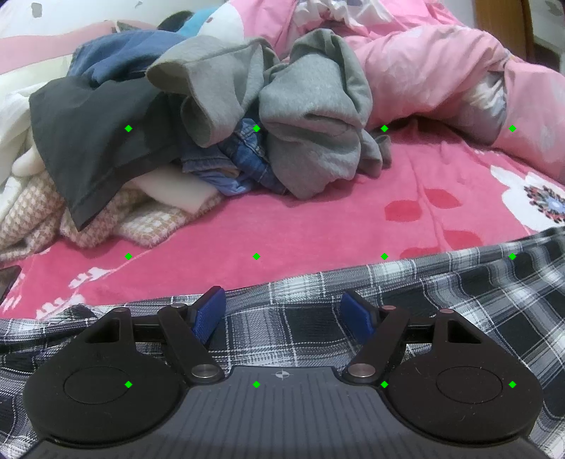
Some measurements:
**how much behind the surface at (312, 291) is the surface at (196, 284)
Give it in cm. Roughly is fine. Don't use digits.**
three centimetres

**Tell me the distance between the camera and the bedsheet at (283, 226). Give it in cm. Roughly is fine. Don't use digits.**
twenty-four centimetres

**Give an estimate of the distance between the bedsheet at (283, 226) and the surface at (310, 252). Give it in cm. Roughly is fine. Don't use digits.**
five centimetres

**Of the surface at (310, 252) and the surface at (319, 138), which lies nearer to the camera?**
the surface at (310, 252)

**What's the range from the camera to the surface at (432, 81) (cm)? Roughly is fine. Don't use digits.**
thirty-six centimetres

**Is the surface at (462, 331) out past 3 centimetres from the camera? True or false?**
true

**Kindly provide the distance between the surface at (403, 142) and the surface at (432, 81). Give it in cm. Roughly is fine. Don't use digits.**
fourteen centimetres

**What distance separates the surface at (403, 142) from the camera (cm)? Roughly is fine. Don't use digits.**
forty-three centimetres

